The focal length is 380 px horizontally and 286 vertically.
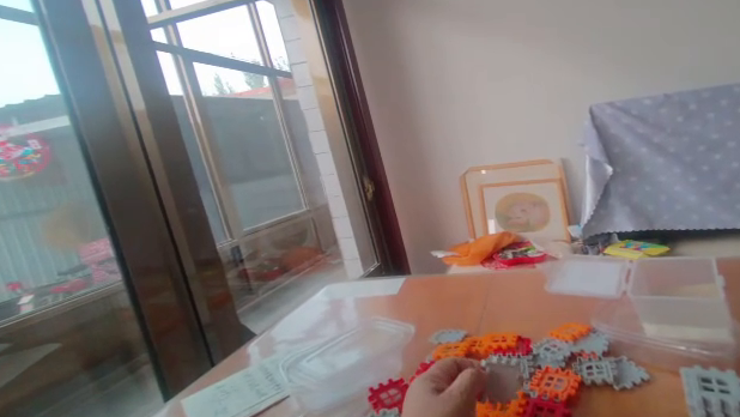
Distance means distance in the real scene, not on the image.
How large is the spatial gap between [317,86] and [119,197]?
1047 millimetres

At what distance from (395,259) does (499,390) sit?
149.3 cm

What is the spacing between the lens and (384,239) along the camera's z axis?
1.849m

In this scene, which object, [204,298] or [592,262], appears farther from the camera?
[204,298]

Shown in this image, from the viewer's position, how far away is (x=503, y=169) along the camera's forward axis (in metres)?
1.670

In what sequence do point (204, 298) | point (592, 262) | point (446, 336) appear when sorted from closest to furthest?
point (592, 262), point (446, 336), point (204, 298)

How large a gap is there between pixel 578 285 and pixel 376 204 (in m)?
1.286

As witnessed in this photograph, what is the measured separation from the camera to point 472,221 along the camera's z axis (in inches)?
72.39

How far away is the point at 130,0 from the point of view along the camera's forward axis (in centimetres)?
85.7

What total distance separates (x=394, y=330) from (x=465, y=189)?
50.57 inches

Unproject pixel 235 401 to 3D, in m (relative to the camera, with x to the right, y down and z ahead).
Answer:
(-0.181, 0.364, 0.676)

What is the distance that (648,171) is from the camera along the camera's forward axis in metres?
1.256

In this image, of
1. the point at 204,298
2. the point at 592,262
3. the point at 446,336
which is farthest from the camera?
the point at 204,298

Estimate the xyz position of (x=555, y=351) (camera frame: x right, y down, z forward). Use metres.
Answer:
(0.272, 0.276, 0.560)

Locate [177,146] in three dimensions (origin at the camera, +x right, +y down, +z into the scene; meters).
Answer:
(-0.421, -0.194, 0.959)

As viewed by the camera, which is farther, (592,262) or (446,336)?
(446,336)

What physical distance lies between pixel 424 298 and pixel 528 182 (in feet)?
3.495

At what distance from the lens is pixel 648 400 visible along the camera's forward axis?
1.509 ft

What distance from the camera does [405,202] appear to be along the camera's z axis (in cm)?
189.9

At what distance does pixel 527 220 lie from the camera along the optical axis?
1.739 metres

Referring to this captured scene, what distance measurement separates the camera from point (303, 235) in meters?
2.519

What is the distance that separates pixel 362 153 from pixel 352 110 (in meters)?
0.244
